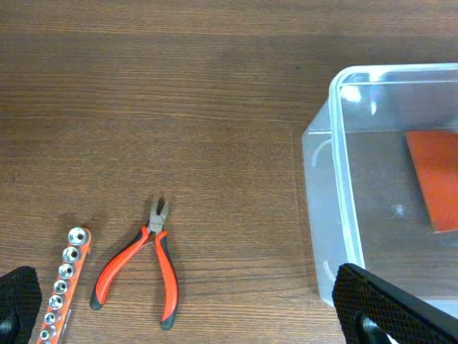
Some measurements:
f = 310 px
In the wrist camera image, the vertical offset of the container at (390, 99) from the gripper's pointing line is thirteen millimetres up.
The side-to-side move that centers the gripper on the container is one hundred sixty-seven millimetres to the right.
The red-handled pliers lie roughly one hundred ninety millimetres from the fingertips.
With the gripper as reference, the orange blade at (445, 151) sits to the right.
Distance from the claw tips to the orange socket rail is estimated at two hundred four millimetres.
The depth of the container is two hundred fifty-six millimetres.
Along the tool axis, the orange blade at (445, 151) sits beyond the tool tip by two hundred three millimetres.
